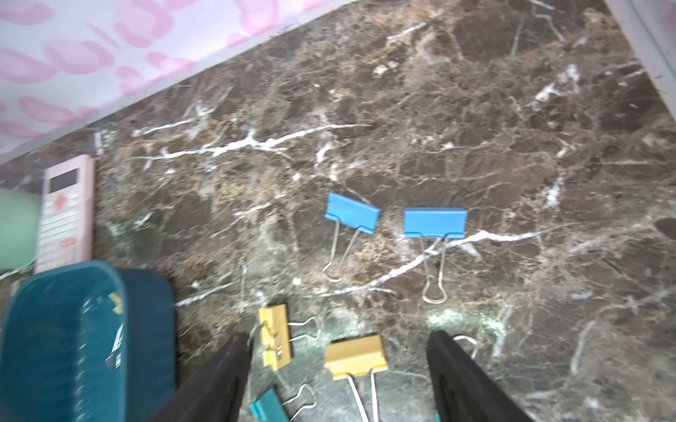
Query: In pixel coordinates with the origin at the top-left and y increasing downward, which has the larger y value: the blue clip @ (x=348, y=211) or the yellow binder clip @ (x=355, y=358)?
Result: The yellow binder clip.
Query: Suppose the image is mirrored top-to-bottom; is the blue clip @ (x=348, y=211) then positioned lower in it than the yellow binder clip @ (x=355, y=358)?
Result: Yes.
